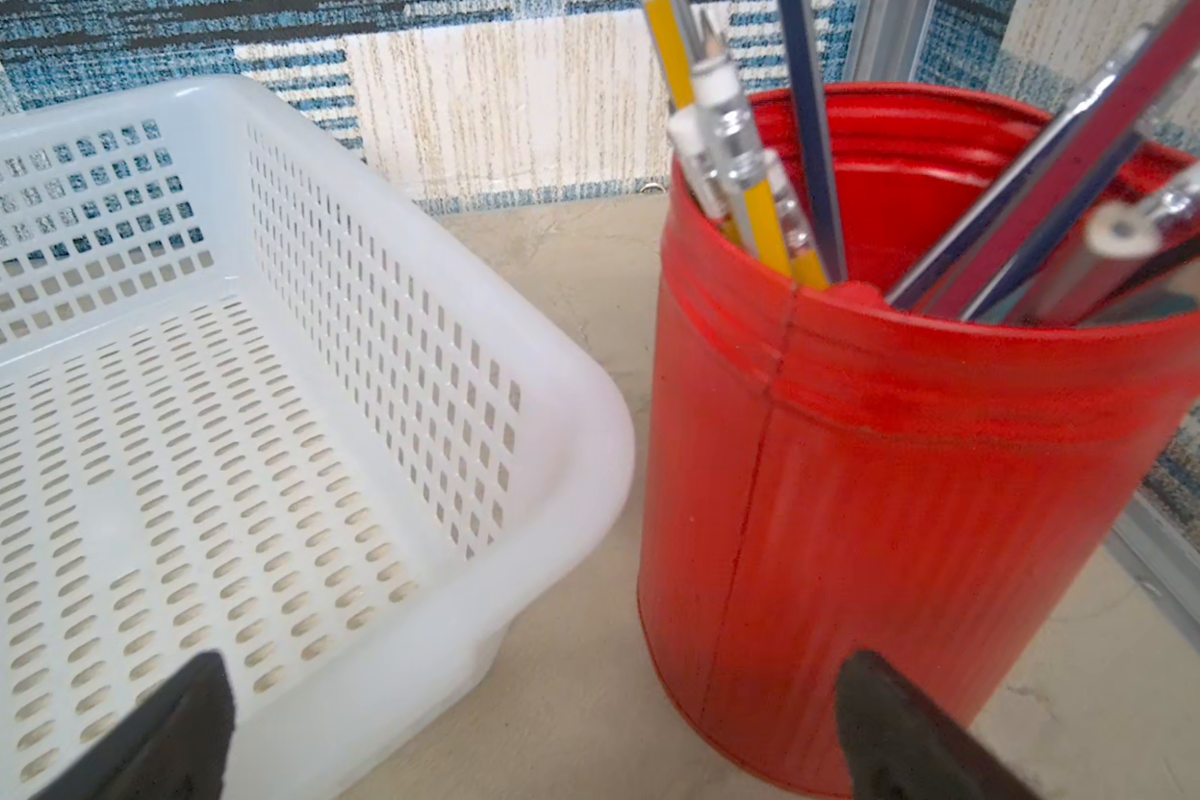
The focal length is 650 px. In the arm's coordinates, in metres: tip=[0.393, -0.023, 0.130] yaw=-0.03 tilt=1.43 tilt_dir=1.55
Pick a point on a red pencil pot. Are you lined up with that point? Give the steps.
Red pencil pot: at (894, 468)
Where the gripper would land if lowered vertically: below the picture
Gap right in the picture: about 0.064 m
Gap up in the picture: about 0.034 m
Picture right, in the arm's axes = (cos(yaw), sin(yaw)) = (cos(-0.03), sin(-0.03)) = (1.000, -0.030)
Picture up, in the arm's axes = (-sin(yaw), cos(yaw)) = (0.030, 1.000)
Move = gap right * picture right + gap up * picture up = 0.064 * (1.000, -0.030) + 0.034 * (0.030, 1.000) = (0.065, 0.032) m
New position = tip + move = (0.393, -0.023) + (0.065, 0.032) = (0.458, 0.009) m
Distance to move = sqrt(0.065^2 + 0.032^2) = 0.072 m
Lined up (within 0.02 m)? 0.072 >= 0.02, so no
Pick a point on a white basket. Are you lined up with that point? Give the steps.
White basket: at (79, 396)
Where the gripper would land if lowered vertically: below the picture
Gap right in the picture: about -0.243 m
Gap up in the picture: about 0.206 m
Picture right, in the arm's axes = (cos(yaw), sin(yaw)) = (cos(-0.03), sin(-0.03)) = (1.000, -0.030)
Picture up, in the arm's axes = (-sin(yaw), cos(yaw)) = (0.030, 1.000)
Move = gap right * picture right + gap up * picture up = -0.243 * (1.000, -0.030) + 0.206 * (0.030, 1.000) = (-0.237, 0.213) m
New position = tip + move = (0.393, -0.023) + (-0.237, 0.213) = (0.156, 0.190) m
Distance to move = sqrt((-0.237)^2 + 0.213^2) = 0.319 m
Lined up (within 0.02 m)? 0.319 >= 0.02, so no
